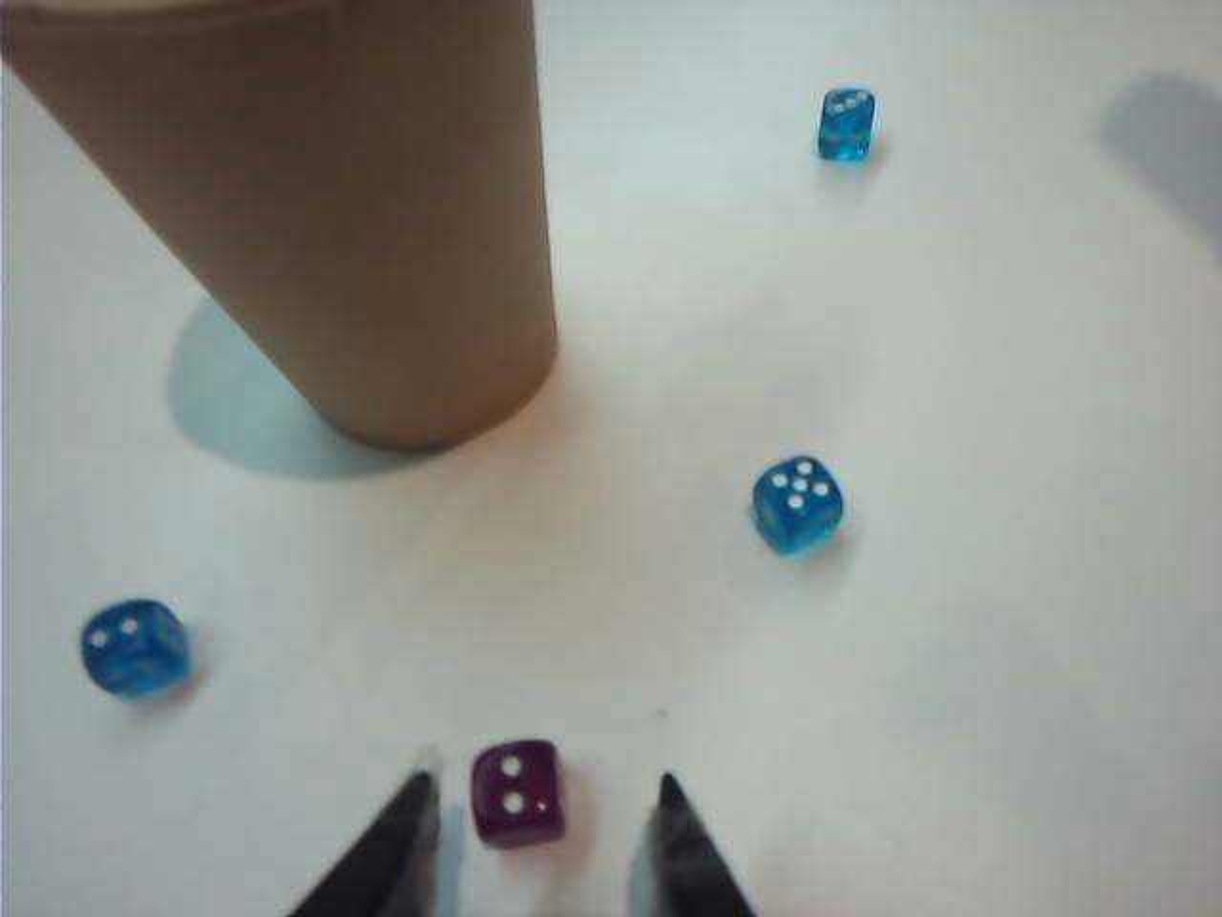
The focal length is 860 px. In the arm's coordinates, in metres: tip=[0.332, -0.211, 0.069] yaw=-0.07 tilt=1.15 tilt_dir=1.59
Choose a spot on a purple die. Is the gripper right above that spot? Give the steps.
Purple die: at (516, 774)
Spot straight below the gripper: (605, 876)
Offset right in the picture ~ -0.011 m
Offset up in the picture ~ 0.010 m
Picture right, in the arm's axes = (cos(yaw), sin(yaw)) = (cos(-0.07), sin(-0.07)) = (0.998, -0.070)
Picture up, in the arm's axes = (-sin(yaw), cos(yaw)) = (0.070, 0.998)
Move = offset right * picture right + offset up * picture up = -0.011 * (0.998, -0.070) + 0.010 * (0.070, 0.998) = (-0.010, 0.011) m
New position = tip + move = (0.332, -0.211) + (-0.010, 0.011) = (0.322, -0.200) m
Distance to move = sqrt((-0.010)**2 + 0.011**2) = 0.015 m
Lined up (within 0.02 m)? 0.015 < 0.02, so yes
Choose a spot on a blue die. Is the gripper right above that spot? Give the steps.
Blue die: at (795, 501)
Spot straight below the gripper: (605, 876)
Offset right in the picture ~ 0.031 m
Offset up in the picture ~ 0.053 m
Picture right, in the arm's axes = (cos(yaw), sin(yaw)) = (cos(-0.07), sin(-0.07)) = (0.998, -0.070)
Picture up, in the arm's axes = (-sin(yaw), cos(yaw)) = (0.070, 0.998)
Move = offset right * picture right + offset up * picture up = 0.031 * (0.998, -0.070) + 0.053 * (0.070, 0.998) = (0.035, 0.051) m
New position = tip + move = (0.332, -0.211) + (0.035, 0.051) = (0.367, -0.160) m
Distance to move = sqrt(0.035**2 + 0.051**2) = 0.062 m
Lined up (within 0.02 m)? 0.062 >= 0.02, so no
